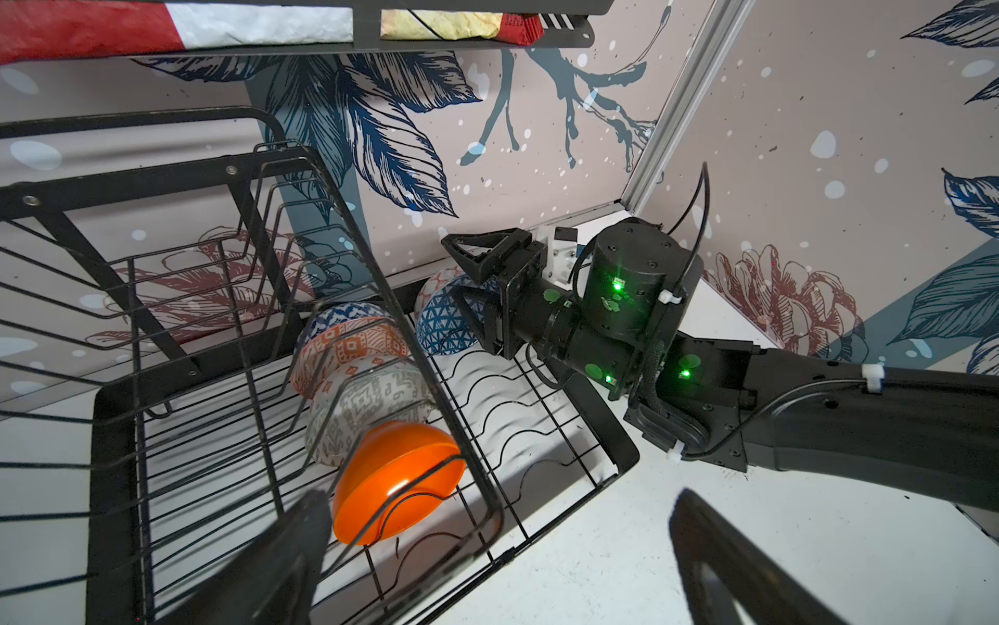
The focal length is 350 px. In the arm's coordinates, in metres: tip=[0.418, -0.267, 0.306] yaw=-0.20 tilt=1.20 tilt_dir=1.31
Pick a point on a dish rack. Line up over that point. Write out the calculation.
Dish rack: pixel (185, 422)
Spot straight below the gripper: (438, 601)
Offset right in the image ≈ -0.267 m
Offset up in the image ≈ 0.131 m
Image right, in the arm's axes = (cos(yaw), sin(yaw)) = (cos(-0.20), sin(-0.20)) = (0.980, -0.199)
Image up, in the arm's axes = (-sin(yaw), cos(yaw)) = (0.199, 0.980)
Move = offset right × image right + offset up × image up = -0.267 × (0.980, -0.199) + 0.131 × (0.199, 0.980) = (-0.236, 0.182) m
Target = tip + move = (0.418, -0.267) + (-0.236, 0.182) = (0.182, -0.085) m
Length of the move = √((-0.236)² + 0.182²) = 0.298 m
Already lined up (within 0.02 m)? 0.298 ≥ 0.02, so no
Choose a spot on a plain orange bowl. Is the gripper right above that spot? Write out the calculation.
Plain orange bowl: pixel (400, 450)
Spot straight below the gripper: (438, 601)
Offset right in the image ≈ -0.042 m
Offset up in the image ≈ 0.077 m
Image right, in the arm's axes = (cos(yaw), sin(yaw)) = (cos(-0.20), sin(-0.20)) = (0.980, -0.199)
Image up, in the arm's axes = (-sin(yaw), cos(yaw)) = (0.199, 0.980)
Move = offset right × image right + offset up × image up = -0.042 × (0.980, -0.199) + 0.077 × (0.199, 0.980) = (-0.026, 0.084) m
Target = tip + move = (0.418, -0.267) + (-0.026, 0.084) = (0.392, -0.183) m
Length of the move = √((-0.026)² + 0.084²) = 0.088 m
Lined up (within 0.02 m)? 0.088 ≥ 0.02, so no
